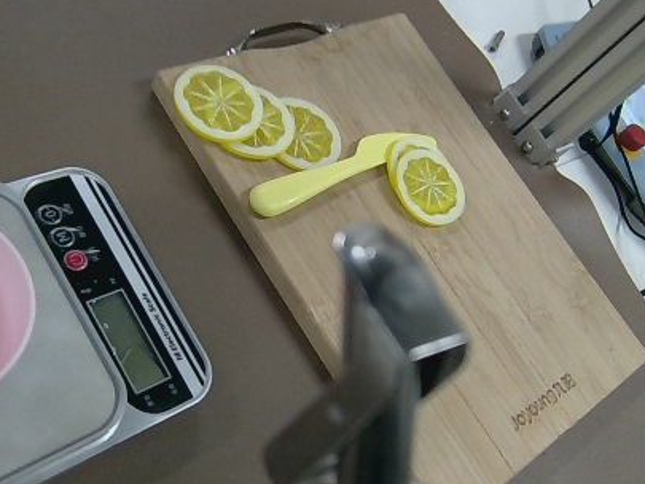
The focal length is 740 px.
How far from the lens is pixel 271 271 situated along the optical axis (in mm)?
446

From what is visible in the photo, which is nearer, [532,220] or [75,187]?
[75,187]

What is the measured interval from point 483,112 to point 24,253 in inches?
15.63

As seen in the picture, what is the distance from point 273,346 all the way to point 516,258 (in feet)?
0.67

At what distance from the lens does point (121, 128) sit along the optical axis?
1.495ft

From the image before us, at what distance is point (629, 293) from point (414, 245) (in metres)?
0.21

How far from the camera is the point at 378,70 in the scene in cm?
56.5

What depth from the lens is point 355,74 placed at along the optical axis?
551 mm

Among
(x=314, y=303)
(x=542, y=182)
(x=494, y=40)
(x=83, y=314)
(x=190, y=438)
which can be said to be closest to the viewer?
(x=83, y=314)

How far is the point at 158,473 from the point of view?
1.190ft

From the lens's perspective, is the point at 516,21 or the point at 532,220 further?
the point at 516,21

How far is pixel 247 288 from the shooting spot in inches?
17.35

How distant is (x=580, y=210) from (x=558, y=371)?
0.539 ft

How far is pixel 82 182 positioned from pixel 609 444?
39.0cm

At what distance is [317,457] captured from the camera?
138 mm

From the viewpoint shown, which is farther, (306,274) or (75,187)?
(306,274)

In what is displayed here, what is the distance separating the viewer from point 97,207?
0.40m

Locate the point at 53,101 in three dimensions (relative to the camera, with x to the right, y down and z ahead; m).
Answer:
(-0.162, -0.085, 0.442)

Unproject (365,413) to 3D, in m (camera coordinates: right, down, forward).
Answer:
(0.007, 0.029, 0.125)

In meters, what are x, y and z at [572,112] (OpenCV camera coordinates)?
(0.189, -0.098, 0.579)

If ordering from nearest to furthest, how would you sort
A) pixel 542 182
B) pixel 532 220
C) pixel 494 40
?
1. pixel 532 220
2. pixel 542 182
3. pixel 494 40

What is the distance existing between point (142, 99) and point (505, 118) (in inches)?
11.84

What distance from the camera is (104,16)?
493mm
